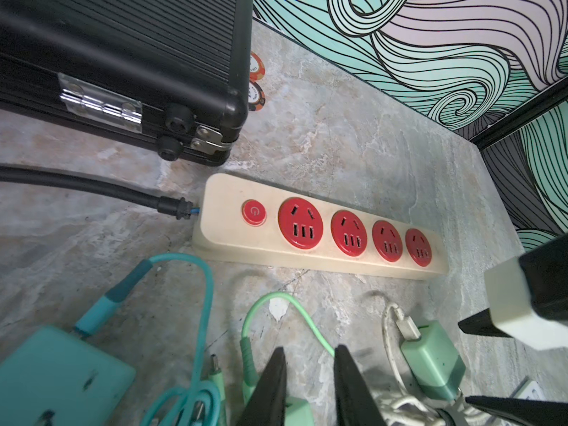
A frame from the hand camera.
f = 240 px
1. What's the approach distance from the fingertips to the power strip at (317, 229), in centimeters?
The gripper's remaining advance to be level with the power strip at (317, 229) is 9.4 cm.
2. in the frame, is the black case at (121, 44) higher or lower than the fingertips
The black case at (121, 44) is higher in the frame.
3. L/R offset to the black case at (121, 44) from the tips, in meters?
For the fingers to line up with the black case at (121, 44), the hand should shift 0.092 m left.
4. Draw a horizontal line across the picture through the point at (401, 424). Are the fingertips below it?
No.
